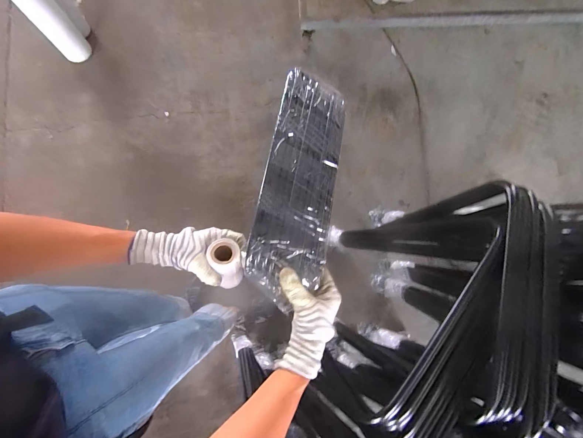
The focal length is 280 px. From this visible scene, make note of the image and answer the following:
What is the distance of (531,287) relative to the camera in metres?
0.400

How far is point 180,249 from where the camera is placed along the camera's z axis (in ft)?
1.211

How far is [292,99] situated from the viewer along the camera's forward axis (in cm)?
39.9

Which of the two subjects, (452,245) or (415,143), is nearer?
(452,245)

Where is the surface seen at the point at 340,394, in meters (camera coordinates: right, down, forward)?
(0.142, 0.511, 0.814)

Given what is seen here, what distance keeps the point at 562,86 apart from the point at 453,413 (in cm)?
165.0

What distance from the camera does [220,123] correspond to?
1320 millimetres

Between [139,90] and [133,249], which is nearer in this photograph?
[133,249]

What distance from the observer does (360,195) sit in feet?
4.099

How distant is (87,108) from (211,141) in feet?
1.995

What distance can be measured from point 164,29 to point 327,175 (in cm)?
157.4

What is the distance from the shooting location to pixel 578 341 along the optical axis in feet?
1.214

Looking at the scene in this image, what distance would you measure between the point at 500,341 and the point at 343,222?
0.854 metres

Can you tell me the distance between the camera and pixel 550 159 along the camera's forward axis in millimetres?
1268

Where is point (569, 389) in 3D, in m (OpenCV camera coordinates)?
(0.359, 0.219, 0.360)

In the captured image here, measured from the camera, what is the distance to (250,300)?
3.677ft

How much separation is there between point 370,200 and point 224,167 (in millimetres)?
676

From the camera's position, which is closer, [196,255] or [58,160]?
[196,255]

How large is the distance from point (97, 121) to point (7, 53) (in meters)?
0.586

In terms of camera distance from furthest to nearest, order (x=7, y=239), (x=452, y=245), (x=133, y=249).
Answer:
(x=452, y=245), (x=133, y=249), (x=7, y=239)

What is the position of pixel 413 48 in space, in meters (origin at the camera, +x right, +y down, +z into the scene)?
(0.601, -0.835, 1.370)

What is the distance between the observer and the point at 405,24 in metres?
1.223

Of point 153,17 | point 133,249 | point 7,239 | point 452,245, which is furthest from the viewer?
point 153,17
